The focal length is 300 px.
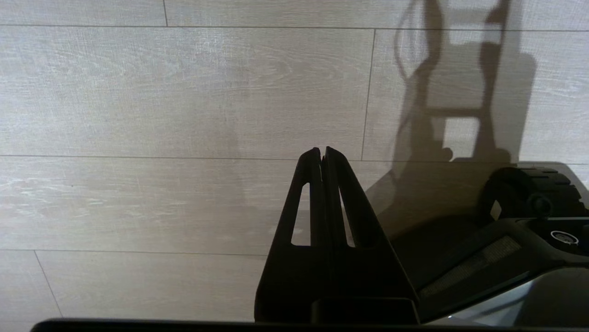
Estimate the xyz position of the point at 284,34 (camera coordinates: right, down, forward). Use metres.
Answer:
(-0.016, -0.186, 0.415)

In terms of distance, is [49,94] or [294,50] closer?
[294,50]

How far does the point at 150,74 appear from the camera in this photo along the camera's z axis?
1.444 feet

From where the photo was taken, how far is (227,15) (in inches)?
16.03

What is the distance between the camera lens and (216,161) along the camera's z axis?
49.4 cm

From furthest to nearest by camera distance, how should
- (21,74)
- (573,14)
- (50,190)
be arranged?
(50,190), (21,74), (573,14)

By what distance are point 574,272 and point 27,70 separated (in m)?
0.714

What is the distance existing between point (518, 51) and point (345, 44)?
9.52 inches

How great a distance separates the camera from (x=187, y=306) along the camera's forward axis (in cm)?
63.7

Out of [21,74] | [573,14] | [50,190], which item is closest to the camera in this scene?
[573,14]

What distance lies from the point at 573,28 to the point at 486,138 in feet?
0.564

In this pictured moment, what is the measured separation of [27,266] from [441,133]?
0.825 meters

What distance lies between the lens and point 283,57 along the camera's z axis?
0.428 meters

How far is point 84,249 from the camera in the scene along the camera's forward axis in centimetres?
58.1

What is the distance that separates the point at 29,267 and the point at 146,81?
48.8 centimetres

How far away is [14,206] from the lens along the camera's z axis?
54.5 cm

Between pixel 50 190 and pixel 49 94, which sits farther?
pixel 50 190

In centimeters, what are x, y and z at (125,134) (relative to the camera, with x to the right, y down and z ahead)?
(-27.4, -5.5, 48.0)

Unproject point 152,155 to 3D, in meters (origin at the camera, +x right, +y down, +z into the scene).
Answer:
(-0.237, -0.023, 0.494)

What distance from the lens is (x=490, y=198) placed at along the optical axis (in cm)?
47.6

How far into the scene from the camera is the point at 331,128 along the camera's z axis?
0.469 meters

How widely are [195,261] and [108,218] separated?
17.7cm

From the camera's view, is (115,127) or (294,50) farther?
(115,127)
